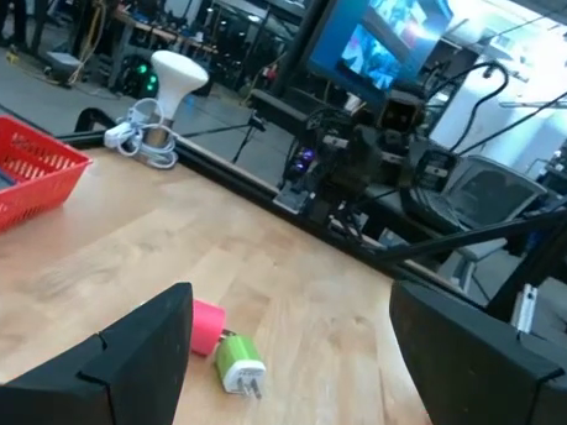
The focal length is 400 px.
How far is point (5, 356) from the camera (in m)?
0.26
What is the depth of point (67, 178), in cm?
40.6
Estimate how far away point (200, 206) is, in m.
0.61
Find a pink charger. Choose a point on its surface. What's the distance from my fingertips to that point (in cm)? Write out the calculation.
Where the fingertips would meet: pixel (291, 295), depth ≈ 11.0 cm
Pink charger: pixel (208, 313), depth ≈ 34.2 cm
Ahead = object depth − fingertip depth = 34.2 − 11.0 = 23.2 cm
Right of the fingertips ≈ -4.9 cm
Down from the fingertips ≈ 5.6 cm
Distance = √(ahead² + right² + down²) = √(23.2² + (-4.9)² + 5.6²) = 24.4 cm
